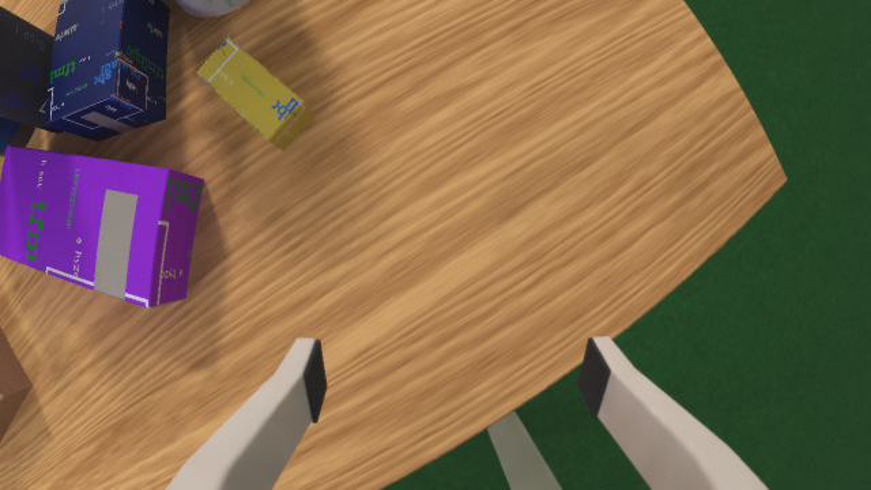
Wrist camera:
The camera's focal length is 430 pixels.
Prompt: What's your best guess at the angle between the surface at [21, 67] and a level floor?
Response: Approx. 90 deg.

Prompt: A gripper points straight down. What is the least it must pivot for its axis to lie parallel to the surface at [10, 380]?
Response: Approx. 0 deg.

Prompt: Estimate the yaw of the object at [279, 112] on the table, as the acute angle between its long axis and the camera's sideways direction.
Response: Approx. 42 deg.

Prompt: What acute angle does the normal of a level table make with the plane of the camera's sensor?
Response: Approx. 87 deg.

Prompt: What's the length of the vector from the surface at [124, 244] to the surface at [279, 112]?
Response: Approx. 9.5 centimeters.

